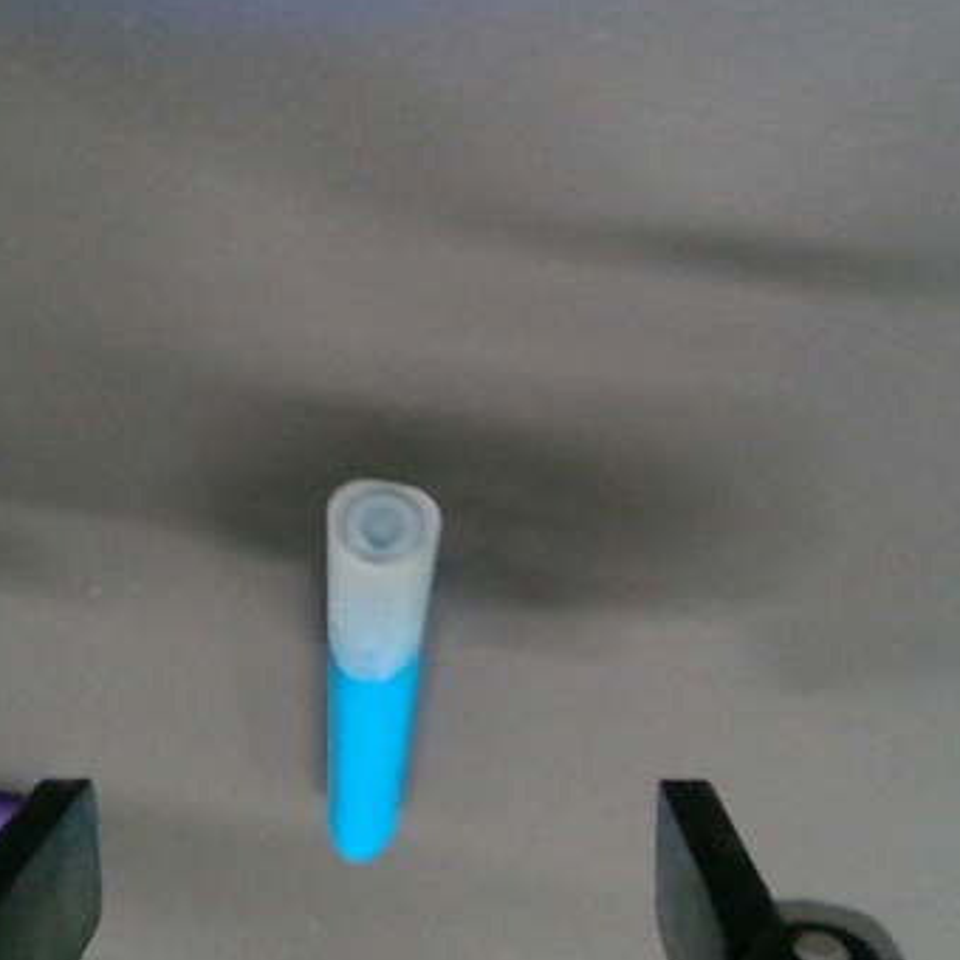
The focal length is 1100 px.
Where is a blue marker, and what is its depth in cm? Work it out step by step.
Pixel: (374, 670)
Edges: (328, 672), (422, 672)
Size in pixels = 422 - 328 = 94 px
Real size: about 1.6 cm
Depth = focal length * real size / size in pixels = 1100 * 1.6 / 94 = 18.7 cm
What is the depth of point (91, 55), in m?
0.104
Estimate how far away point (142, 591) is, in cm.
18.8
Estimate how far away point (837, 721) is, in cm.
19.0
